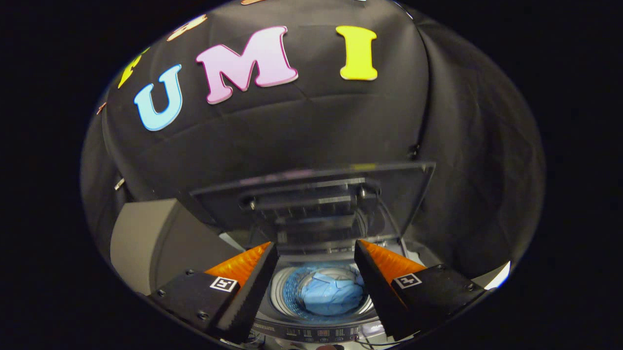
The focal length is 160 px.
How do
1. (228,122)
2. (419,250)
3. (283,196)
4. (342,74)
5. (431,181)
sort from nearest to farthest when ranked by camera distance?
(283,196)
(342,74)
(228,122)
(431,181)
(419,250)

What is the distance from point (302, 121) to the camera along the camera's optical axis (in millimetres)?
592

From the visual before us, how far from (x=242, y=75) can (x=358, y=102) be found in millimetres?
456

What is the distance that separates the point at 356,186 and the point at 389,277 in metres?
0.143

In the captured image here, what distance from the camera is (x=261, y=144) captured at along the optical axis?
2.088 ft

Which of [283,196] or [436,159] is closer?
[283,196]

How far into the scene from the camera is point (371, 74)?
18.37 inches

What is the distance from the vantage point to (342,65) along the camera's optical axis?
1.458 ft

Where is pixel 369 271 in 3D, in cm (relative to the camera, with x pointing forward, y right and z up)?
(9.1, 4.2, -8.0)

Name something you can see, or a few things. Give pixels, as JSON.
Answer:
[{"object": "top-loading washing machine", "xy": [316, 332]}, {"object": "light blue garment", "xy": [329, 295]}, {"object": "round drum", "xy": [287, 292]}]

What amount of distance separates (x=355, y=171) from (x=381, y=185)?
0.047m

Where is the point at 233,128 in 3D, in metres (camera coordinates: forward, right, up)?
(0.568, -0.310, 0.218)

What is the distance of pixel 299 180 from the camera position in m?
0.202

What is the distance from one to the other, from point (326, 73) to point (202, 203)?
0.579 meters

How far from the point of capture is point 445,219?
0.555m

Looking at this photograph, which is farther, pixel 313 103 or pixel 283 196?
pixel 313 103

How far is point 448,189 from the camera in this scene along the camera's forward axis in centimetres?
52.5

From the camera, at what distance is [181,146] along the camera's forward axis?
55.2 cm
